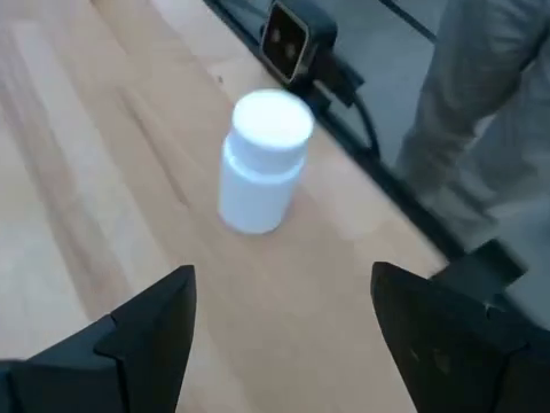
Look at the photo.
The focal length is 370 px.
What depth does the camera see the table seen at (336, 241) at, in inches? 8.5 inches.
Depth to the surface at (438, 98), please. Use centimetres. 73.0 centimetres.
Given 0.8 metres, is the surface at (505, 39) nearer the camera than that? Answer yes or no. Yes.
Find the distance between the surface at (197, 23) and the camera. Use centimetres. 31.4 centimetres.
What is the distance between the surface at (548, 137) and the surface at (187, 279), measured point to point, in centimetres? 67.3 centimetres.
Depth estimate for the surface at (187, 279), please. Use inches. 3.7 inches.
